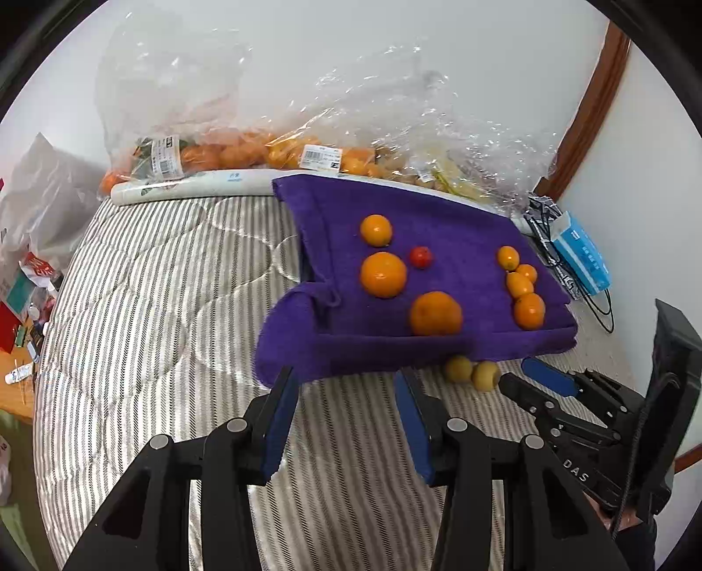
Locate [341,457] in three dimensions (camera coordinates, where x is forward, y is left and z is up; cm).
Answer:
(16.0, 0.4, -10.1)

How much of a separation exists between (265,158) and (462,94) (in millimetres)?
373

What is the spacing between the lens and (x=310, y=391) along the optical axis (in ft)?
0.60

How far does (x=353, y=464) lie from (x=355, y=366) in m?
0.07

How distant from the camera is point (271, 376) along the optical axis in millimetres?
171

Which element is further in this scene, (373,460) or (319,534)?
(373,460)

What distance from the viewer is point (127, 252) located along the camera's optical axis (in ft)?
0.68

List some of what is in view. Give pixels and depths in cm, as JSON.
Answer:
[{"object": "tray-draped purple towel", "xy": [460, 229], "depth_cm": 34.2}]

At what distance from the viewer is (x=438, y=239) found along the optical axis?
31.7 cm

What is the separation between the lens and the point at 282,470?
14.6 centimetres

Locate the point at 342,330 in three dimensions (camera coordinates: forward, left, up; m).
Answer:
(0.210, 0.003, -0.020)

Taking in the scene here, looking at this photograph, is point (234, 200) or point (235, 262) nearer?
point (235, 262)

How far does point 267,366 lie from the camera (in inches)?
6.60

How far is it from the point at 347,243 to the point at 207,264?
0.14m

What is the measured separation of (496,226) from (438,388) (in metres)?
0.28

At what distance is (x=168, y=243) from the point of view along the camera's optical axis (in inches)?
8.89

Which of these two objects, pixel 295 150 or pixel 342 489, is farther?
pixel 295 150

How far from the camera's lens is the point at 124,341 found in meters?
0.16
